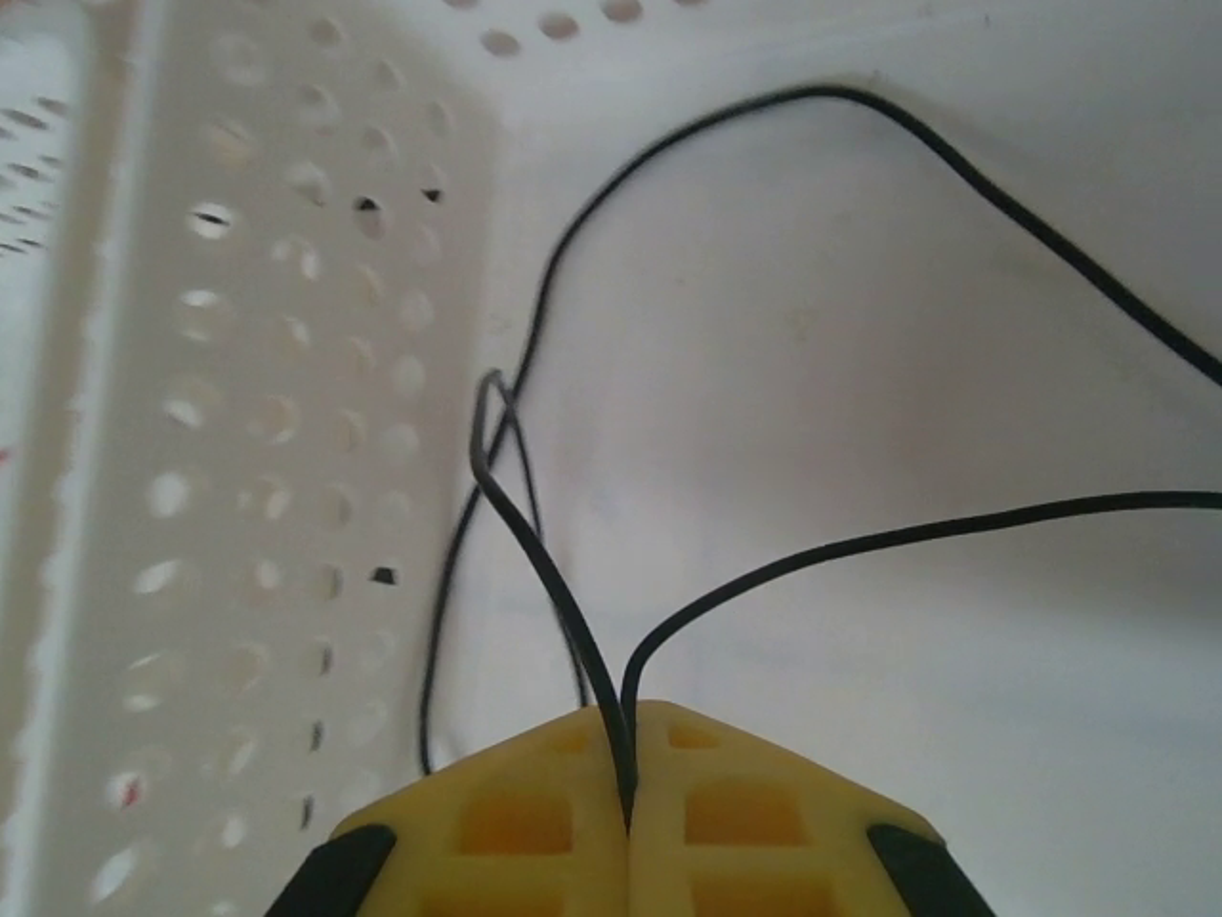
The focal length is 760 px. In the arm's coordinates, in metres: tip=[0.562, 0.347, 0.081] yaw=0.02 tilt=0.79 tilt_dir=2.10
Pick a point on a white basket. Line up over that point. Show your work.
White basket: pixel (804, 348)
Spot straight below the gripper: (757, 701)
Error right in the picture ~ 0.014 m
Error up in the picture ~ 0.067 m
Picture right, in the arm's axes = (cos(yaw), sin(yaw)) = (cos(0.02), sin(0.02)) = (1.000, 0.020)
Picture up, in the arm's axes = (-sin(yaw), cos(yaw)) = (-0.020, 1.000)
Move = error right * picture right + error up * picture up = 0.014 * (1.000, 0.020) + 0.067 * (-0.020, 1.000) = (0.013, 0.067) m
New position = tip + move = (0.562, 0.347) + (0.013, 0.067) = (0.575, 0.414) m
Distance to move = sqrt(0.013**2 + 0.067**2) = 0.068 m
Lined up before moving (within 0.02 m)? 0.068 >= 0.02, so no
